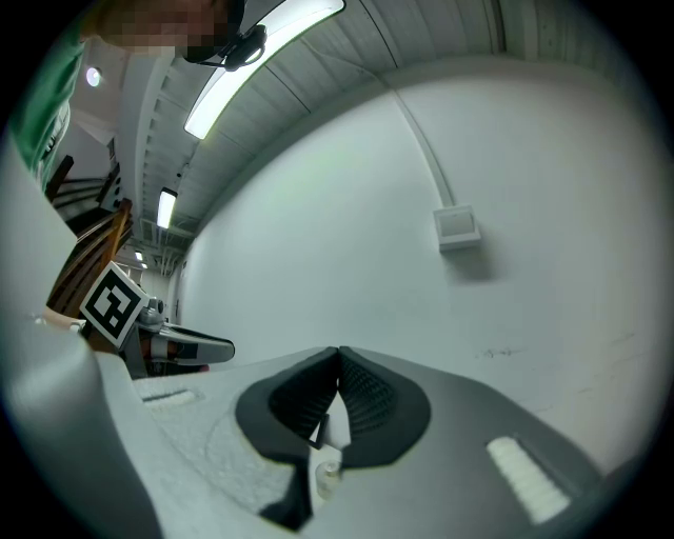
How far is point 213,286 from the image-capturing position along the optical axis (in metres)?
1.034

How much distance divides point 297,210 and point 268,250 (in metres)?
0.226

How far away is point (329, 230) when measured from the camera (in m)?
0.517

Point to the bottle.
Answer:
[329,476]

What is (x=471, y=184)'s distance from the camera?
306 mm

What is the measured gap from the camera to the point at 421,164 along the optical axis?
0.390 metres

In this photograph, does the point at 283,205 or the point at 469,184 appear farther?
the point at 283,205

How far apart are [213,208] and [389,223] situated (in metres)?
2.378

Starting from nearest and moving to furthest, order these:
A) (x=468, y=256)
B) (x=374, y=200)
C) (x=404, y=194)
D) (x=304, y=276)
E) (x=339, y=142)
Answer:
(x=468, y=256) < (x=404, y=194) < (x=374, y=200) < (x=304, y=276) < (x=339, y=142)

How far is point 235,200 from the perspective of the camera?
1209mm

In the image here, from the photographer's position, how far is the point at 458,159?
0.331 meters

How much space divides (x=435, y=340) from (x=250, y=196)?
1298 millimetres

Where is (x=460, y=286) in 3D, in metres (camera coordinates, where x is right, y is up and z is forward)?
(0.258, -0.038, 0.287)

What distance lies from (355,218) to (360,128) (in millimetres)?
482

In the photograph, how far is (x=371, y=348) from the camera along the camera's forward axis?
35.8 cm

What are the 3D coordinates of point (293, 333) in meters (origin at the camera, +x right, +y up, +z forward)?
(-0.150, -0.216, 0.499)

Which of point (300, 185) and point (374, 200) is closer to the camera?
point (374, 200)

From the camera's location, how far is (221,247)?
1.089m
